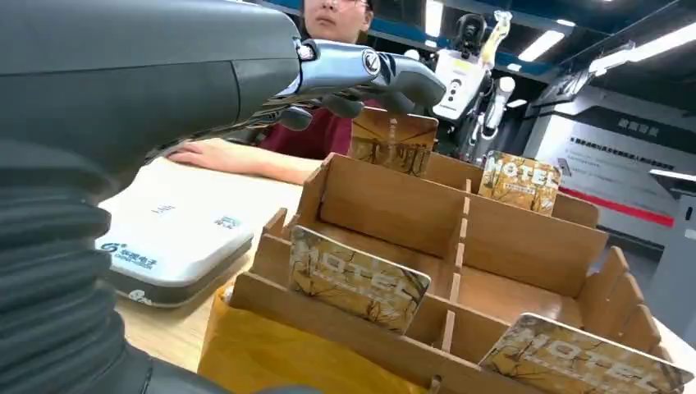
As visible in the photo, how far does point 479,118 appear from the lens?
1813 millimetres

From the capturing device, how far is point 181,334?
0.199 m

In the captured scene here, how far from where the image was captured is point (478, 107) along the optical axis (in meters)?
1.777

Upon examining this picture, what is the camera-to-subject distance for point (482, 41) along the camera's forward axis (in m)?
1.662

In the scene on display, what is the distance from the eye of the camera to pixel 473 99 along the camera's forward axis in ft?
5.637

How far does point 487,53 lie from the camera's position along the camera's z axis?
166.4 centimetres
